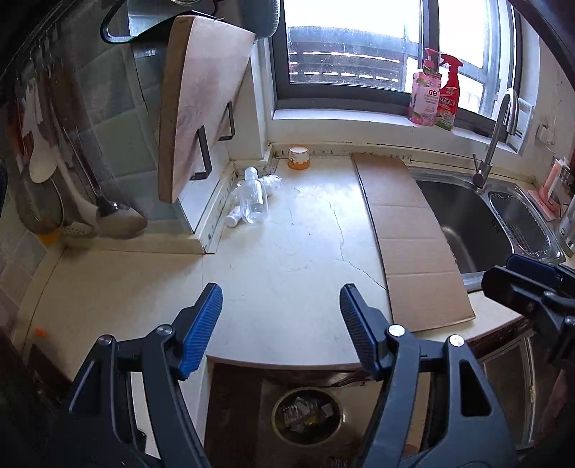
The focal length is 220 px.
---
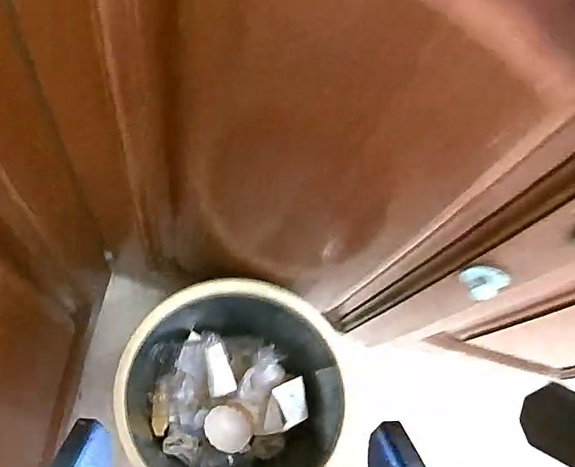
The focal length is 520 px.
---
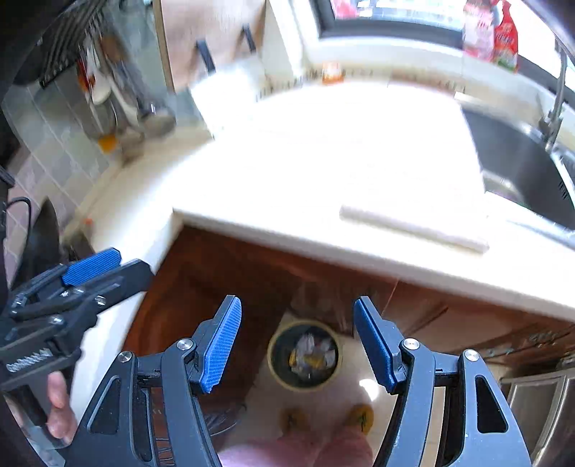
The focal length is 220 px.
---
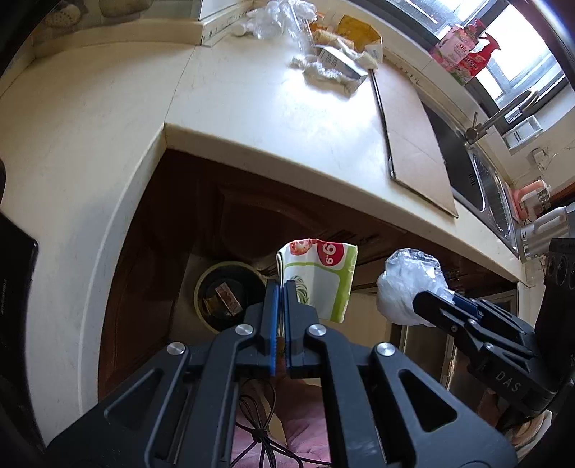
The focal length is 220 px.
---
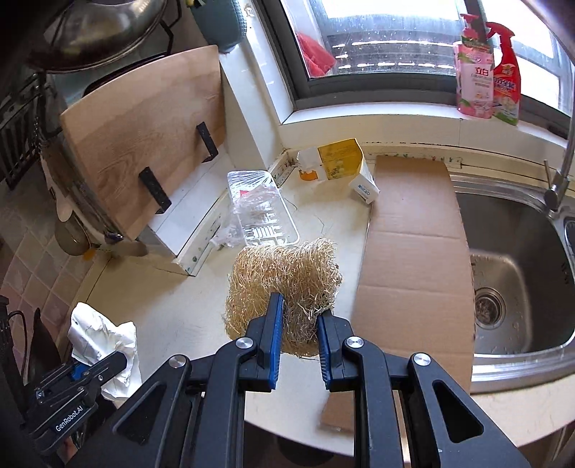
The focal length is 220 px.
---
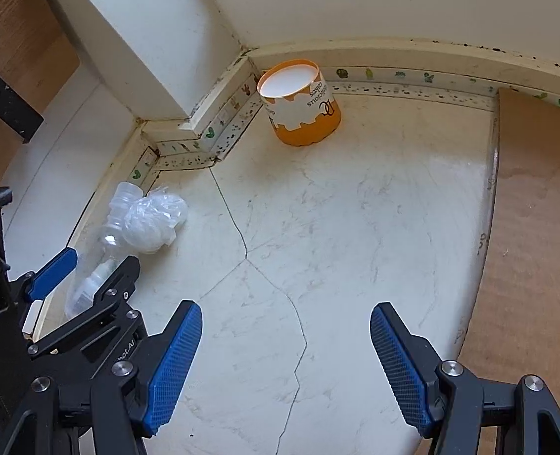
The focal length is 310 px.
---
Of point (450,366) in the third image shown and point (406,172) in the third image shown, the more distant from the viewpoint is point (406,172) in the third image shown.
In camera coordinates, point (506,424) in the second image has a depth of 779 millimetres.
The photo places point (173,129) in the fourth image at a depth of 190 millimetres.
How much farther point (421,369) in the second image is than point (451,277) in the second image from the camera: 354 millimetres.
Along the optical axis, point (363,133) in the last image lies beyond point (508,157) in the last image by 80 millimetres.
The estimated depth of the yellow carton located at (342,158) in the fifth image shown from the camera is 459 millimetres.
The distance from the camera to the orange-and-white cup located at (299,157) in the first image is 554 millimetres.
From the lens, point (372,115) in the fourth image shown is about 306 millimetres away.
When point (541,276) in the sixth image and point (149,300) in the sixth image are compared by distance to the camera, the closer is point (541,276) in the sixth image.
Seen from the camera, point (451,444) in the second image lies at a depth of 753 millimetres.
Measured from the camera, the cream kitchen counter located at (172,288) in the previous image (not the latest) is 432 millimetres away.
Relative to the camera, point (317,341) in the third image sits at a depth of 811 millimetres.
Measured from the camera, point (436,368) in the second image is 778 millimetres away.
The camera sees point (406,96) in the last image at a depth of 259 millimetres.
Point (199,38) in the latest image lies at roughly 271 millimetres from the camera.
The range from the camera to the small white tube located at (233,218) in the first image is 424 millimetres.
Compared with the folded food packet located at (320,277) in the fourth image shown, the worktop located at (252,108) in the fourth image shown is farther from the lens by 89 millimetres.
